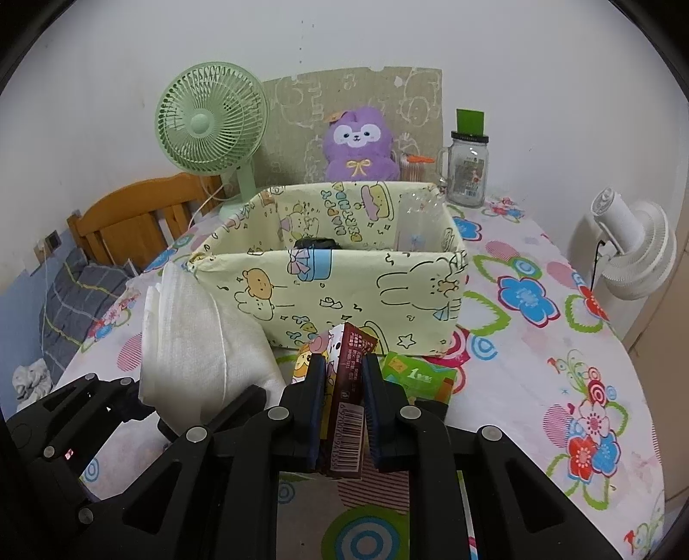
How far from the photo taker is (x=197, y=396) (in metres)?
0.105

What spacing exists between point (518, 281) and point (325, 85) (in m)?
0.535

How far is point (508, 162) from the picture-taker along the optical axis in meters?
0.480

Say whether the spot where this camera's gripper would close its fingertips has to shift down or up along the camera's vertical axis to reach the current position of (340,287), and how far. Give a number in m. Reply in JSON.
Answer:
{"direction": "up", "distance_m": 0.041}

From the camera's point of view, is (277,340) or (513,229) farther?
(513,229)

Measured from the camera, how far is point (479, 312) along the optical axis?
9.29 inches

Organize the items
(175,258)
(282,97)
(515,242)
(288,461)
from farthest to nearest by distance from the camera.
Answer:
(282,97) > (175,258) > (515,242) > (288,461)

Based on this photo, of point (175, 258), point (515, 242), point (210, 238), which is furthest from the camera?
point (175, 258)

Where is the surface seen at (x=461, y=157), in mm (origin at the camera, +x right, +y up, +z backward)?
(213, 245, -393)

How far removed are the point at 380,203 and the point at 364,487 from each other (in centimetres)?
26.0

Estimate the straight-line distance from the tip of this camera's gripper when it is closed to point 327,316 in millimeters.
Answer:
61

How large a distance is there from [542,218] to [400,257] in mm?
668

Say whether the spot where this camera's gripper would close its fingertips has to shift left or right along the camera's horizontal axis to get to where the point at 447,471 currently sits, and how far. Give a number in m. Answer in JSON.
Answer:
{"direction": "right", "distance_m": 0.025}

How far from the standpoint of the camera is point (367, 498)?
0.127 meters

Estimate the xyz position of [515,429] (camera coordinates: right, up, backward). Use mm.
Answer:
(125, -97, -143)

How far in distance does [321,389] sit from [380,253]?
0.281ft

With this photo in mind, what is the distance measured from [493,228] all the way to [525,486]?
41.1 cm

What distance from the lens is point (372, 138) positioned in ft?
1.429

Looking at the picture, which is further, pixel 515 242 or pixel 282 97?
pixel 282 97

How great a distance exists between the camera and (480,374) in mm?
185

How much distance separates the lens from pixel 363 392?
0.341 feet

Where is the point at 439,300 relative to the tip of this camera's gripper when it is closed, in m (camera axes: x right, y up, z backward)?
(0.060, 0.033, -0.032)

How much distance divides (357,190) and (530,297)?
228mm

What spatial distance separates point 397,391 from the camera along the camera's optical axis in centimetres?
9.3

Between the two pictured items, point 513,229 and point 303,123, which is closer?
point 513,229

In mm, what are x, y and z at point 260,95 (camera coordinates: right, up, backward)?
(-132, 319, -321)

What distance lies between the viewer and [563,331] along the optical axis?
0.657 feet
